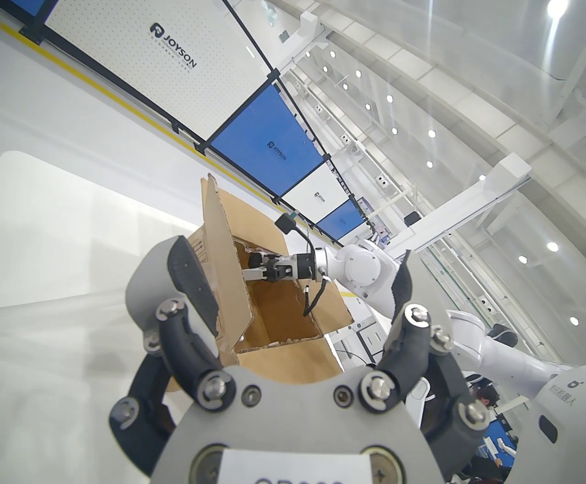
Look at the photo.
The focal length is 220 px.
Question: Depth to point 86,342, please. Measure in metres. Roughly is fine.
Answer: 0.30 metres.

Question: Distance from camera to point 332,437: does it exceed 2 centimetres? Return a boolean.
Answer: True

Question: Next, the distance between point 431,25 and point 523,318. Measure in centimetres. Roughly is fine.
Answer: I get 687 centimetres.

